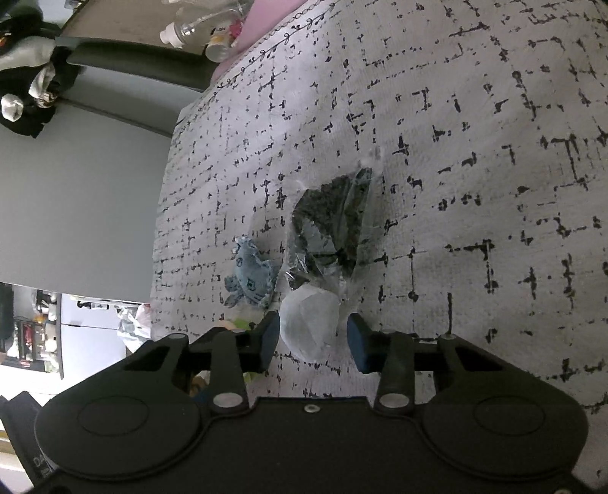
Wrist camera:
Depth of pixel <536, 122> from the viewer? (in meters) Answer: 0.10 m
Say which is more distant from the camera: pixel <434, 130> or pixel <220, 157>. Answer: Pixel <220, 157>
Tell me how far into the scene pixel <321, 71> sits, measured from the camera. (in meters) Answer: 0.22 m
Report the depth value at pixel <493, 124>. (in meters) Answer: 0.11 m
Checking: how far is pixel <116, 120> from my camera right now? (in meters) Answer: 1.11 m
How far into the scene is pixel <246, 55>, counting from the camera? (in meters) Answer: 0.31 m
